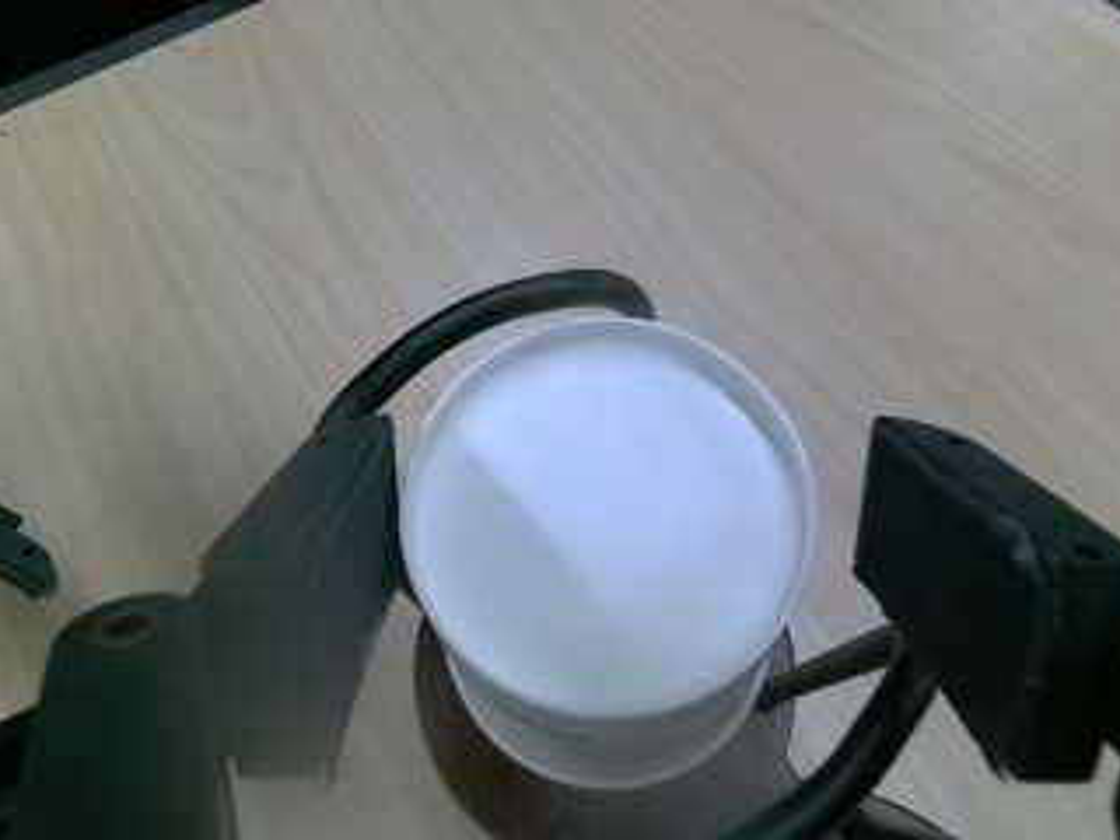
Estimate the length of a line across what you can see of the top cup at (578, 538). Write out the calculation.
Actual span: about 5.2 cm
Edges: (408, 470), (784, 622)
Span in the image = sqrt((784 - 408)^2 + (622 - 470)^2) = 406 px
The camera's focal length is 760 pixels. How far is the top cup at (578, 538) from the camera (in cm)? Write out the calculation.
Depth = focal length * actual span / span in the image = 760 * 5.2 / 406 = 9.7 cm
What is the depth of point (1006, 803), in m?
0.206
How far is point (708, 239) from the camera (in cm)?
28.9
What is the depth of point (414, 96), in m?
0.328
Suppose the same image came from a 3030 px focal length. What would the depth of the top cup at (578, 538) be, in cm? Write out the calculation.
Depth = focal length * actual span / span in the image = 3030 * 5.2 / 406 = 38.8 cm
